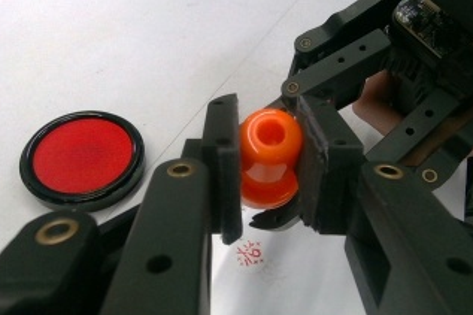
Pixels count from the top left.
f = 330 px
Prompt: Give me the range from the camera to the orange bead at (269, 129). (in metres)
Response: 0.105 metres.

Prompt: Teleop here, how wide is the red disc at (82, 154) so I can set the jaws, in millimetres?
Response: 54 millimetres.

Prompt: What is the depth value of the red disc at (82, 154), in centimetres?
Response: 19.3 centimetres.

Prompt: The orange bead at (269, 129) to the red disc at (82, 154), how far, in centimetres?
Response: 13.7 centimetres.

